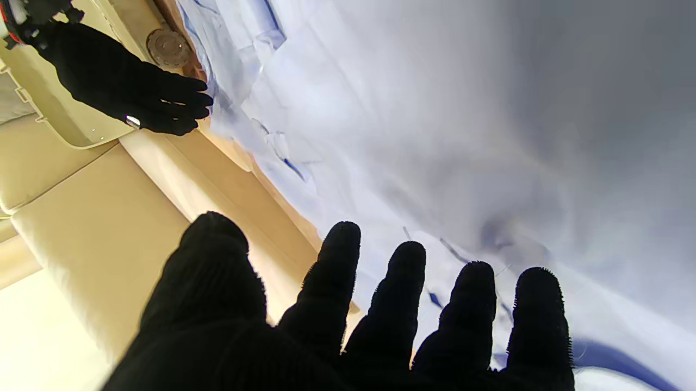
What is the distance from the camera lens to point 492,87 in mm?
130

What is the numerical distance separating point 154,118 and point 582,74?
0.438 metres

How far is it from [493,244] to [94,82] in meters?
0.452

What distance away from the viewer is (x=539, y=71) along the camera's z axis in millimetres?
112

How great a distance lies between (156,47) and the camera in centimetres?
45.9

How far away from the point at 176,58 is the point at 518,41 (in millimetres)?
524

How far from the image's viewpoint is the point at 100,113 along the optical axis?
23.44 inches

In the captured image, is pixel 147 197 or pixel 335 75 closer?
pixel 335 75

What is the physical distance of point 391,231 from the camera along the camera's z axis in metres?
0.270

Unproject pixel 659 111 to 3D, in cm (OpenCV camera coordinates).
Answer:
(9.8, -2.9, 9.3)

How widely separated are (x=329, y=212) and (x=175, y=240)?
1.177 ft

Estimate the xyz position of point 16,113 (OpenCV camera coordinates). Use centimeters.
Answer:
(-68.6, -17.9, 59.3)

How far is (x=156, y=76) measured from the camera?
380 mm

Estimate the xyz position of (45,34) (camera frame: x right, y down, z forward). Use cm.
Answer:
(-33.5, -18.2, 31.7)

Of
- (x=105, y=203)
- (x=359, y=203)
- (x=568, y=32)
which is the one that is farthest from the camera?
(x=105, y=203)

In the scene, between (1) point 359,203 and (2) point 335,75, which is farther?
(1) point 359,203

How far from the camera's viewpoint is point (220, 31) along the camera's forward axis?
11.99 inches

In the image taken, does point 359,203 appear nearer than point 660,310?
No

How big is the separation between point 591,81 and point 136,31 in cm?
57.6

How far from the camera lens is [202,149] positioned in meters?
0.642

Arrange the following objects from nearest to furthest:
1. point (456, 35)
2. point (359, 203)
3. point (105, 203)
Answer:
point (456, 35) → point (359, 203) → point (105, 203)

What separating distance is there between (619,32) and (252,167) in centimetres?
59.0

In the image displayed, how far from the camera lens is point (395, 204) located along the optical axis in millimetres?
240
